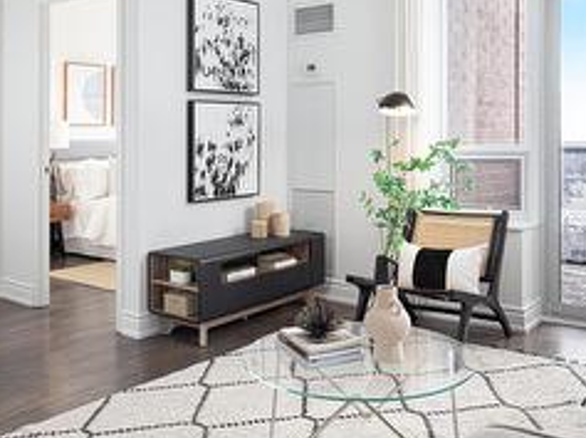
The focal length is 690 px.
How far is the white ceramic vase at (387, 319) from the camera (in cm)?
247.1
